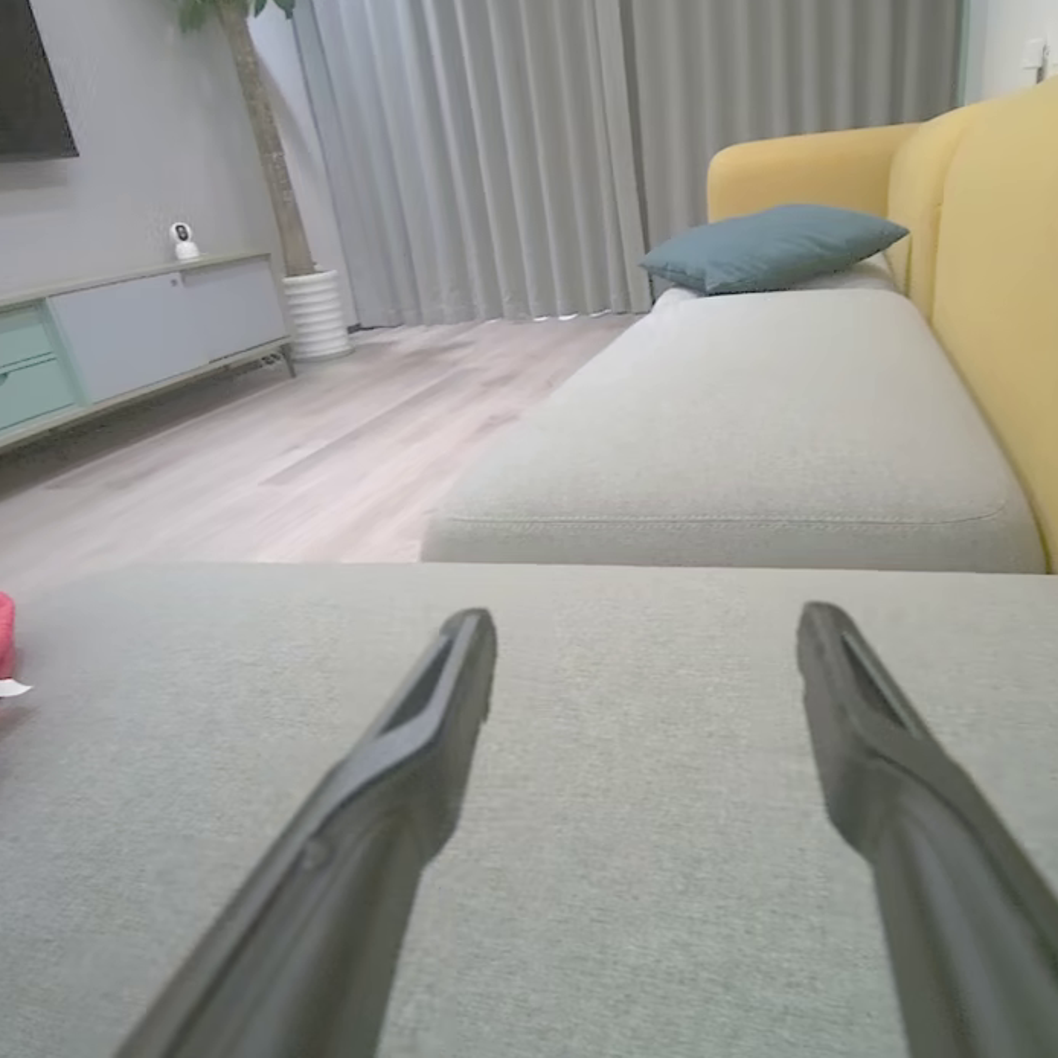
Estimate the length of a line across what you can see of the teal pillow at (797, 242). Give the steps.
Physical span ≈ 51.7 cm
Edges: (661, 278), (886, 220)
Span in the image = √((886 - 661)² + (278 - 220)²) = 232 px
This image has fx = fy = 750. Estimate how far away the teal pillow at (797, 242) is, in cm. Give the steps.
Distance = focal length · physical span / span in the image = 750 · 51.7 / 232 = 167.1 cm
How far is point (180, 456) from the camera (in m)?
2.207
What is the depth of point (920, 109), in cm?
315.8
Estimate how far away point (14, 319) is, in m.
2.019
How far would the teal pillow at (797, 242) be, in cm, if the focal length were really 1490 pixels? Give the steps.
Distance = focal length · physical span / span in the image = 1490 · 51.7 / 232 = 332.0 cm
